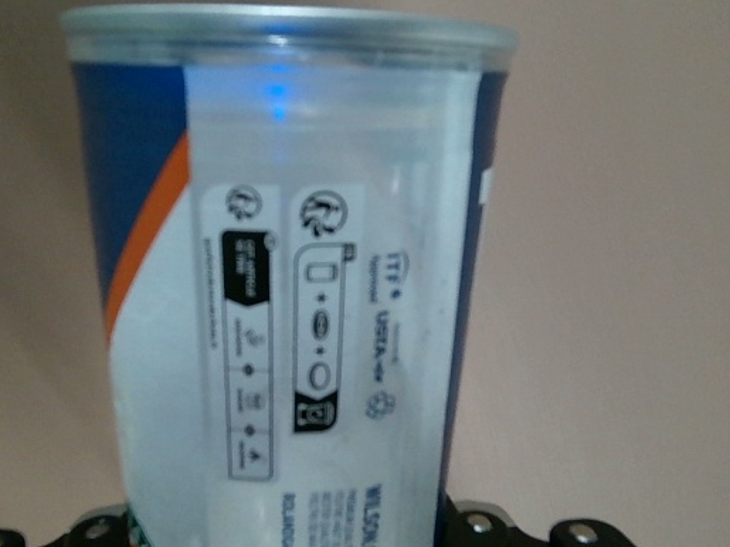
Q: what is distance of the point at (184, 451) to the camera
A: ~3.4 inches
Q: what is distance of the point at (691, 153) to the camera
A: ~8.7 inches
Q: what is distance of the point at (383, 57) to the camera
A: ~3.0 inches
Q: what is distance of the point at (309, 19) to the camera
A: ~2.8 inches
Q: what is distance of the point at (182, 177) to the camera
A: ~2.9 inches
